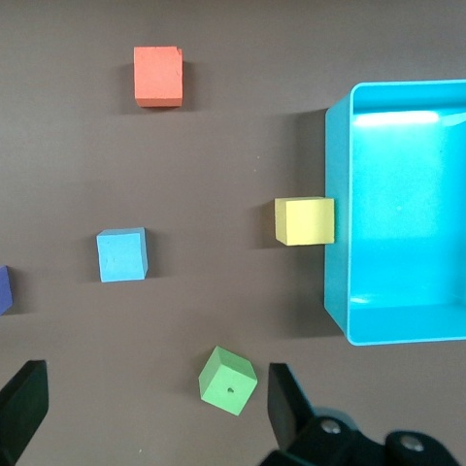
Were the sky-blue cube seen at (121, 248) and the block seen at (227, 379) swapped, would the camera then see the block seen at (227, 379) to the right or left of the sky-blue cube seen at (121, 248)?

Left

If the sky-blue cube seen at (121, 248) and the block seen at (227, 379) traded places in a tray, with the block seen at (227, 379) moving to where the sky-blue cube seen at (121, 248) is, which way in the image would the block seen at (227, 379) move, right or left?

Left

